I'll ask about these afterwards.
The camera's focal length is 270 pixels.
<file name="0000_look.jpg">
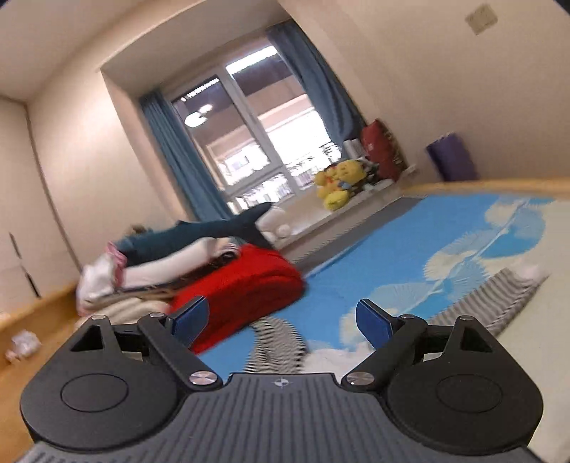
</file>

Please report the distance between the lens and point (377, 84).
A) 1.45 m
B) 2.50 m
A) 1.45 m
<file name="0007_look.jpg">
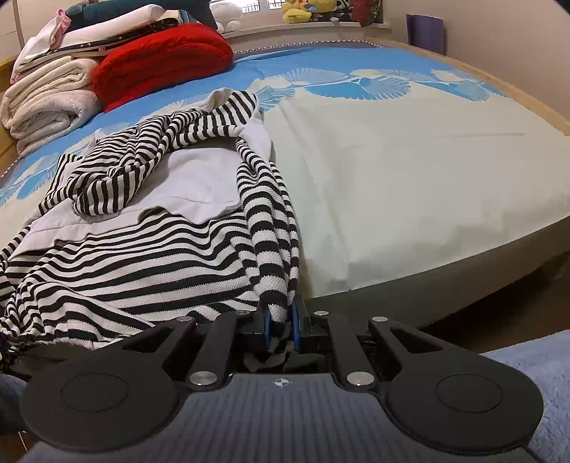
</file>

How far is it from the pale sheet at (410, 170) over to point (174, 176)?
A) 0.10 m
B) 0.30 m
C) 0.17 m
B) 0.30 m
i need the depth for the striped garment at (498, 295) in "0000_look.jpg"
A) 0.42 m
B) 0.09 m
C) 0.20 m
A) 0.42 m
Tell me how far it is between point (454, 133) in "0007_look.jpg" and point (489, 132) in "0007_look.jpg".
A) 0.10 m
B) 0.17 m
A) 0.10 m
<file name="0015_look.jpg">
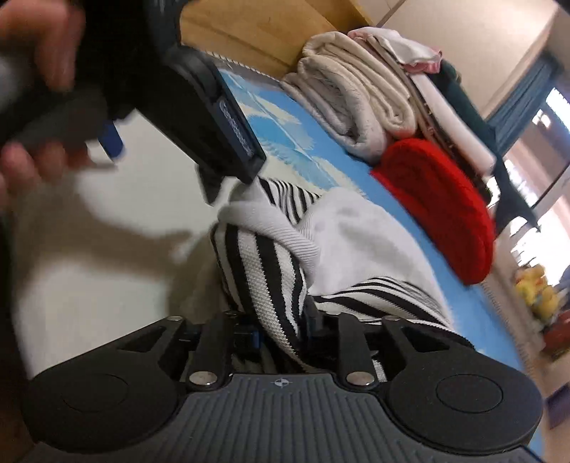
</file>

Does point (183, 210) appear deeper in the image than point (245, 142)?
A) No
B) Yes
B) Yes
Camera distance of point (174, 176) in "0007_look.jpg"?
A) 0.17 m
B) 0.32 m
B) 0.32 m
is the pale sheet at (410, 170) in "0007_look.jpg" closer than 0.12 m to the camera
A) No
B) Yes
A) No
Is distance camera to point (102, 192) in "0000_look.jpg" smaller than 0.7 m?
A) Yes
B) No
B) No
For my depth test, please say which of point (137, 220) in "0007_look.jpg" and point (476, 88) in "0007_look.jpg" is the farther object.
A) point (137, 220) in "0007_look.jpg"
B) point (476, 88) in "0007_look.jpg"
B) point (476, 88) in "0007_look.jpg"
